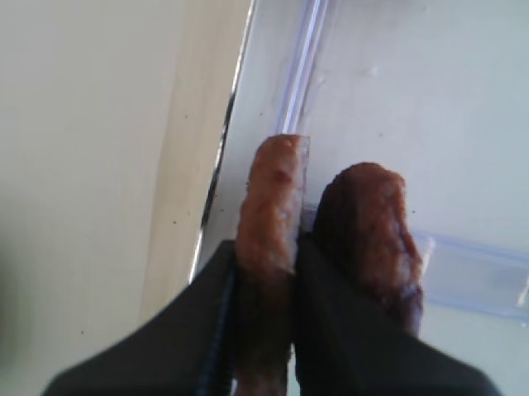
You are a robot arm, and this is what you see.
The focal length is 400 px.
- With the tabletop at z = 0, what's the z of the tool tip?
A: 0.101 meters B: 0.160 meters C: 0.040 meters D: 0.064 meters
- D
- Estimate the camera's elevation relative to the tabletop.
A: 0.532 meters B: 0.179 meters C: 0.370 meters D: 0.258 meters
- B
